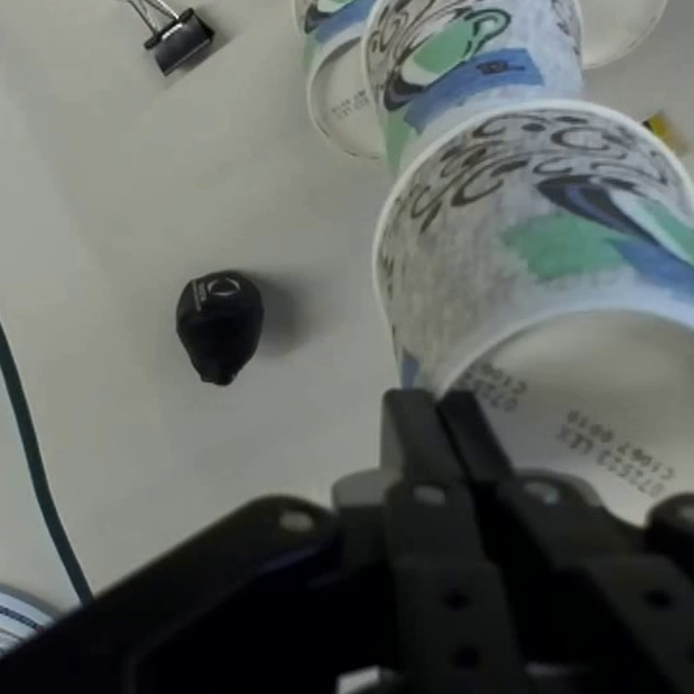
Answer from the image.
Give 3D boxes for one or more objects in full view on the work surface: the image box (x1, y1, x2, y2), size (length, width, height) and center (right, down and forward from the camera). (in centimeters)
1. small black plastic object: [176, 271, 264, 386]; [5.2, 4.8, 5.7]; [-7.6, -2.0, 59.5] cm

